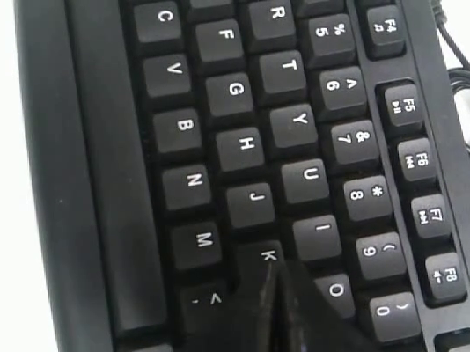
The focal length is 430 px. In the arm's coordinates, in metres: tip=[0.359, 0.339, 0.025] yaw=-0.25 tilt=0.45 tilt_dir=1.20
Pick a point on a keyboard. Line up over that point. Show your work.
Keyboard: pixel (211, 136)
Going straight down, the gripper lands at: (272, 304)
Offset right in the image ≈ -0.021 m
Offset up in the image ≈ 0.053 m
Image right, in the arm's axes = (cos(yaw), sin(yaw)) = (cos(-0.25), sin(-0.25)) = (0.969, -0.247)
Image up, in the arm's axes = (-sin(yaw), cos(yaw)) = (0.247, 0.969)
Move = offset right · image right + offset up · image up = -0.021 · (0.969, -0.247) + 0.053 · (0.247, 0.969) = (-0.007, 0.057) m
Target = tip + move = (0.359, 0.339) + (-0.007, 0.057) = (0.352, 0.396) m
Distance to move = √((-0.007)² + 0.057²) = 0.057 m
Lined up before moving (within 0.02 m)? 0.057 ≥ 0.02, so no
